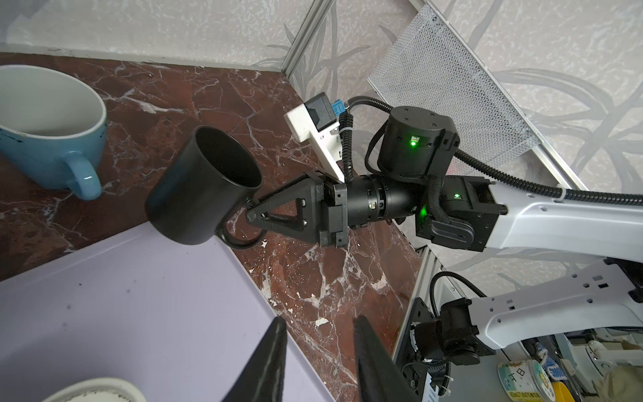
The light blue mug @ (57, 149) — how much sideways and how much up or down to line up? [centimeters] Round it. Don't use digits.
twenty-four centimetres left, three centimetres up
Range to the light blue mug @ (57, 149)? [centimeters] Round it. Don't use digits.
twenty-one centimetres
